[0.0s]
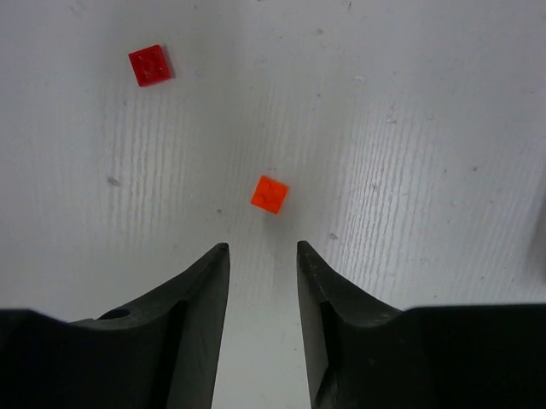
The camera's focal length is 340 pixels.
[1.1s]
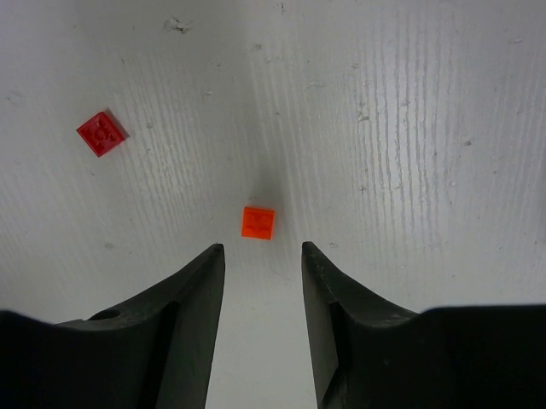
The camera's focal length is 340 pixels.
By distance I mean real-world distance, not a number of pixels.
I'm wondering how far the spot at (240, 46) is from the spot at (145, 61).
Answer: 4.3 cm
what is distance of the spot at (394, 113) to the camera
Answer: 15.3 cm
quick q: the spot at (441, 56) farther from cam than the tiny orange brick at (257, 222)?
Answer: No
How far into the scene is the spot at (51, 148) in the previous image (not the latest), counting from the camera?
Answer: 18.0 cm
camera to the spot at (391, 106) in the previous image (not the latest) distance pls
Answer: 16.9 cm
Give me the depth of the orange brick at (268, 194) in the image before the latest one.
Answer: 18.1 cm
